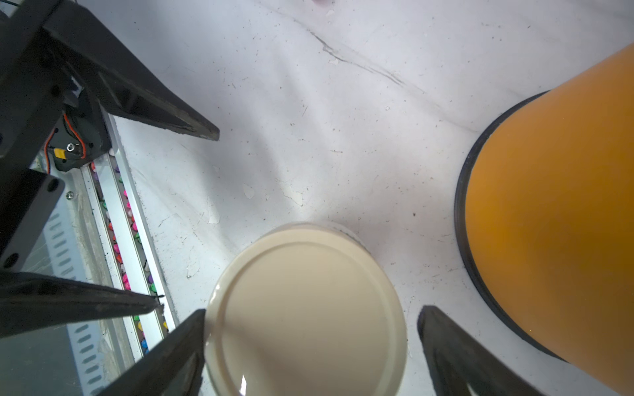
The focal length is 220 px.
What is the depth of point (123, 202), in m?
0.268
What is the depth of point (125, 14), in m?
0.291
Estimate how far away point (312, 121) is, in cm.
24.1
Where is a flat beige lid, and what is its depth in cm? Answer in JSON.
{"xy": [305, 309], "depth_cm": 8.8}
